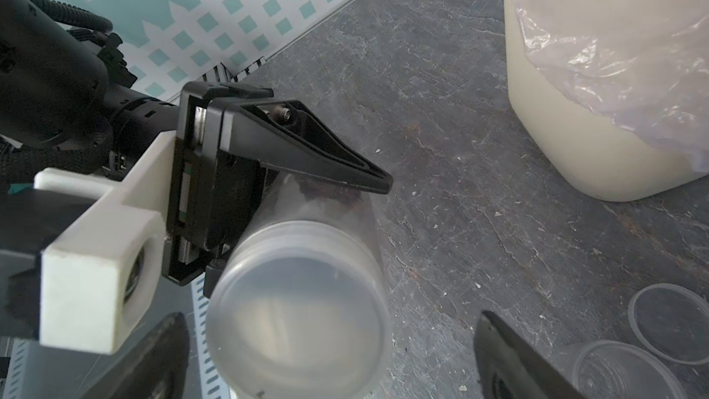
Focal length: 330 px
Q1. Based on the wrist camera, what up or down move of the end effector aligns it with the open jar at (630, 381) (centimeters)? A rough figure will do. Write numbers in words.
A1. down by nineteen centimetres

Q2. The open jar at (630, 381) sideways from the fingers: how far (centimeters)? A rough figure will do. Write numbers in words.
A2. right by twenty-five centimetres

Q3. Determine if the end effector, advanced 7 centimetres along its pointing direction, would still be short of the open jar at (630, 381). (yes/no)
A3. yes

